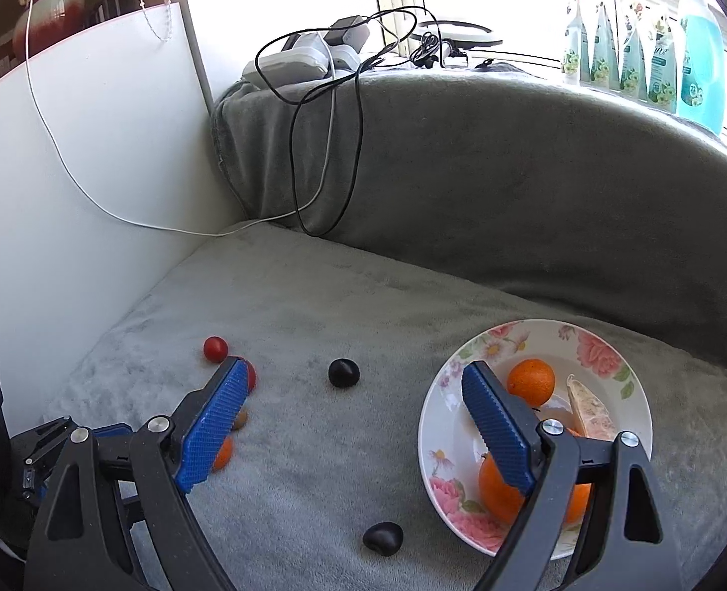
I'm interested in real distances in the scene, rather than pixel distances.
Going straight from the spot at pixel [543, 257] to the spot at pixel [548, 426] covers 24 centimetres.
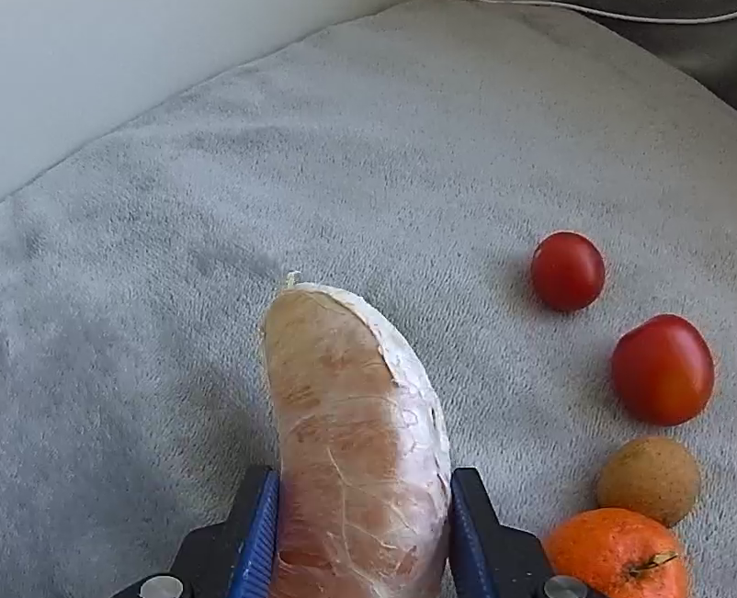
Going straight from the spot at pixel [548, 495] to the spot at pixel [485, 114] covers 17 centimetres.
